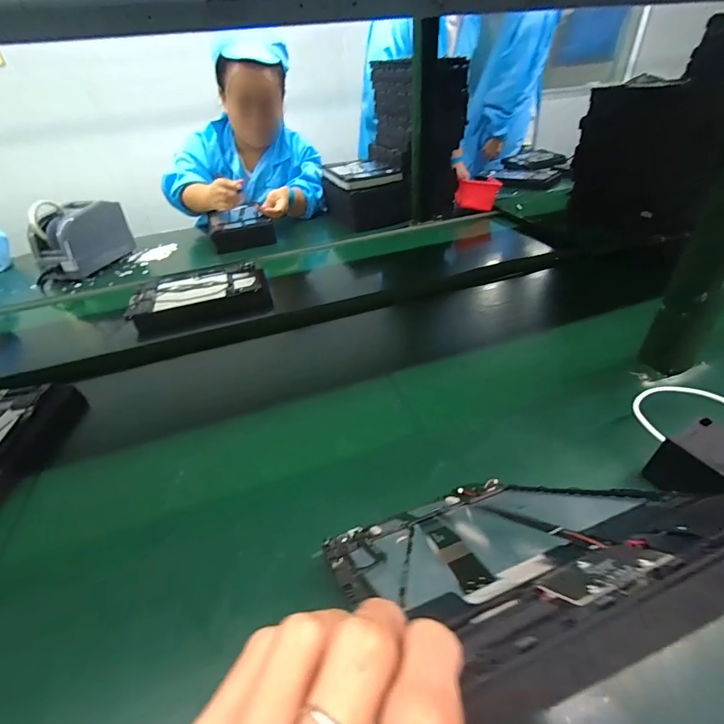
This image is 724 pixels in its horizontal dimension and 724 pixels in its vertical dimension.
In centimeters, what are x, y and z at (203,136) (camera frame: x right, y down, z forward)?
(-44.4, -63.2, 103.5)

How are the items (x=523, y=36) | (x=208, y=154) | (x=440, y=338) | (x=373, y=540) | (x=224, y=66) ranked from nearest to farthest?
(x=373, y=540) < (x=224, y=66) < (x=208, y=154) < (x=440, y=338) < (x=523, y=36)

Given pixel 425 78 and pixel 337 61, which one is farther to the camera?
pixel 337 61

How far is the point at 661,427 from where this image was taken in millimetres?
349

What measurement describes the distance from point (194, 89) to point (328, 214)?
1576 millimetres

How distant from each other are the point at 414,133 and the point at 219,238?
537 mm

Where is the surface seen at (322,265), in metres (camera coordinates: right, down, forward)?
(-0.144, -0.346, 1.332)

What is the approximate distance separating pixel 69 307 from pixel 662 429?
1.15 m

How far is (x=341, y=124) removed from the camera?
2.17m

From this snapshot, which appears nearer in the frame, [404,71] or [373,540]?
[373,540]

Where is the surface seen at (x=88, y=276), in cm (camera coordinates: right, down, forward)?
(-64.1, -20.0, 86.7)

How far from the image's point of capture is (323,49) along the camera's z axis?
1.91 m

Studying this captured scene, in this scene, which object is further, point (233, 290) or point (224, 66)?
point (224, 66)

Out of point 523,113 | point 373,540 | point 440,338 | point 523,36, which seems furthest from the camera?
point 523,113

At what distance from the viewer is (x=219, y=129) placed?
3.407ft

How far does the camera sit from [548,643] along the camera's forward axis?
0.323ft

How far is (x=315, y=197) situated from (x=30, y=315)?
3.617 ft

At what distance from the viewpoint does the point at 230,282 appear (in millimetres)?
753

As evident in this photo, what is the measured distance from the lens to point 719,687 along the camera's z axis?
0.22 m

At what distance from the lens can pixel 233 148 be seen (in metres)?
1.07

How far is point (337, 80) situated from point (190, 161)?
140.6cm

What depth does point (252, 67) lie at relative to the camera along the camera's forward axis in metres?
0.89

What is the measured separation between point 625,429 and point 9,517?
0.65m
